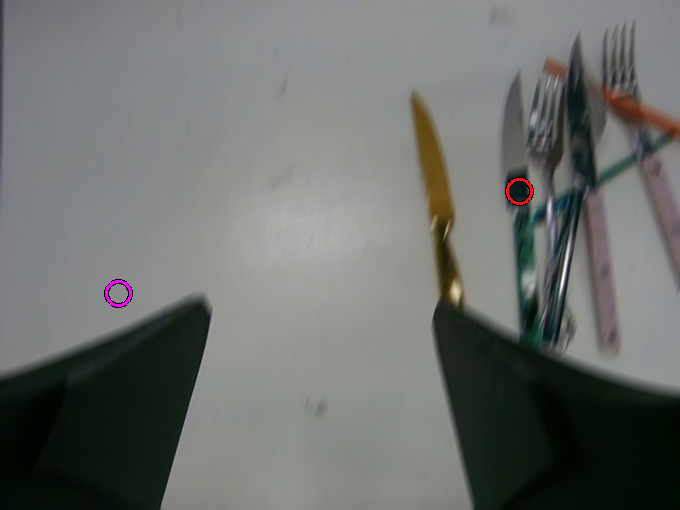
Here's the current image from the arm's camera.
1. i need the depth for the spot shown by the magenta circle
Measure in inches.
14.1 inches
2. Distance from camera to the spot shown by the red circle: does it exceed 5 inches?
Yes
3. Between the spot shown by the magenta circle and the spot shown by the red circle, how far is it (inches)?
13.4 inches
